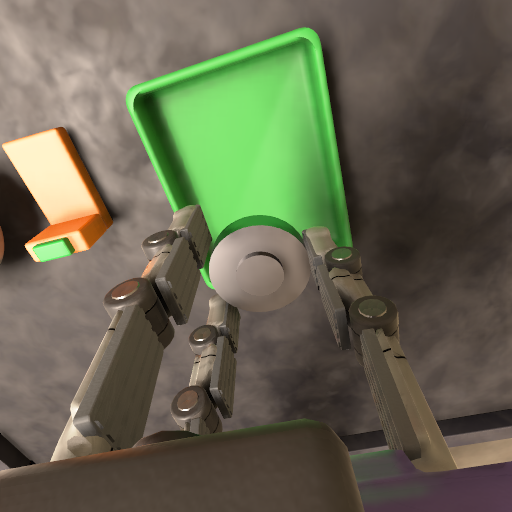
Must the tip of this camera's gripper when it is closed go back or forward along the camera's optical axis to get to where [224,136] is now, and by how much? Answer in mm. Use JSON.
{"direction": "forward", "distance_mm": 108}

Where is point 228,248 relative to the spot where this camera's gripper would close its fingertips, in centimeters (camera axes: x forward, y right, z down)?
(0.2, -1.8, -1.4)

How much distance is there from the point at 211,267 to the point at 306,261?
4.8 cm

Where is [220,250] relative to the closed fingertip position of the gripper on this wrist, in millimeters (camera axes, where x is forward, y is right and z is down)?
(2, -22, -13)

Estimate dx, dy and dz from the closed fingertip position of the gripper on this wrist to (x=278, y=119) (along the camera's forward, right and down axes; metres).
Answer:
(0.102, 0.014, -0.120)

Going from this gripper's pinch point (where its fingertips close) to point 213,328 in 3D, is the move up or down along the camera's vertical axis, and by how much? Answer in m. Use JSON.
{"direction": "down", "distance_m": 0.025}

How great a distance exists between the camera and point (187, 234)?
13.2cm

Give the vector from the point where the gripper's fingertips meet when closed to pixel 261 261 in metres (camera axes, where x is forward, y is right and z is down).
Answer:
(0.001, -0.001, -0.007)

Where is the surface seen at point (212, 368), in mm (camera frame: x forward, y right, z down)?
(136, -19, 48)

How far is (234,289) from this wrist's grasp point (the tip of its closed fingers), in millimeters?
22

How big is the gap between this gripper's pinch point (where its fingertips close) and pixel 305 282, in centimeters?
2.5

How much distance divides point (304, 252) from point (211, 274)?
48 millimetres

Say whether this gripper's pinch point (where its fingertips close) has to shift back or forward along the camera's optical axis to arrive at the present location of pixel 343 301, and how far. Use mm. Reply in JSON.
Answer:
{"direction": "back", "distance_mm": 35}

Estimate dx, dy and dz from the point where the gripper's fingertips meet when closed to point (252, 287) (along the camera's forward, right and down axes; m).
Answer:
(0.008, -0.006, 0.006)

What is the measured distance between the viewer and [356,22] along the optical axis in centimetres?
23.0

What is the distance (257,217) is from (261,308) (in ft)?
0.166

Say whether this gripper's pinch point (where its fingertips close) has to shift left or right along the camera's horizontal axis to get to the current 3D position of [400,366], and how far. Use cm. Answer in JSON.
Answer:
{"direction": "right", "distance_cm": 3.6}

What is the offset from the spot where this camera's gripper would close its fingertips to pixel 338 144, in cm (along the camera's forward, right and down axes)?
(11.8, 6.7, -10.6)

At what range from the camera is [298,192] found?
28.6 centimetres

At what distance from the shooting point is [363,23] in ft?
0.757
